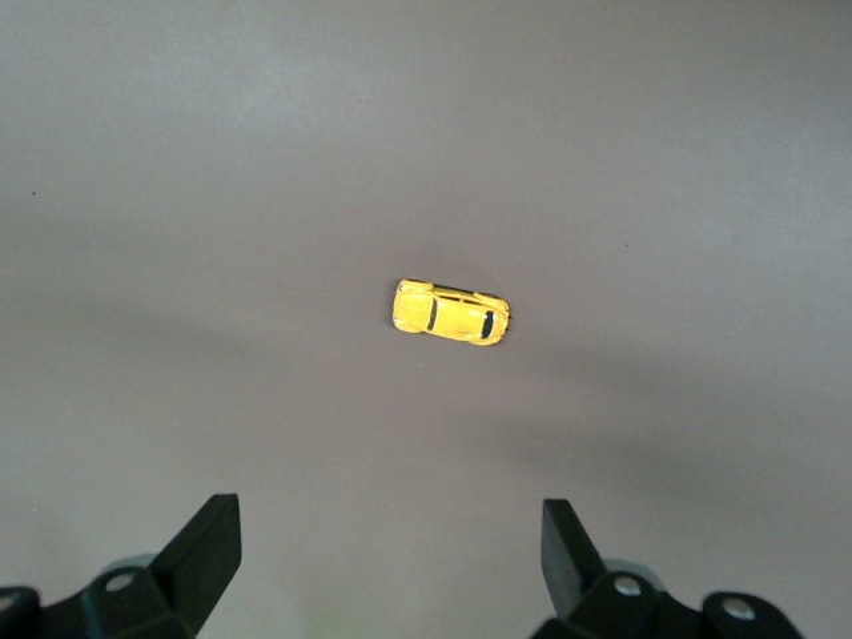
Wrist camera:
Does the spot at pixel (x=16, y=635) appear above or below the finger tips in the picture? below
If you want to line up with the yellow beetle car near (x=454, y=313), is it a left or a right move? right
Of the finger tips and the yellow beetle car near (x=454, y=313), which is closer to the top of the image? the yellow beetle car near (x=454, y=313)
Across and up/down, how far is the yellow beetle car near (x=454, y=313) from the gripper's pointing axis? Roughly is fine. right: 0.04 m, up: 0.03 m
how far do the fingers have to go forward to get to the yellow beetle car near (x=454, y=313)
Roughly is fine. 0.29 m
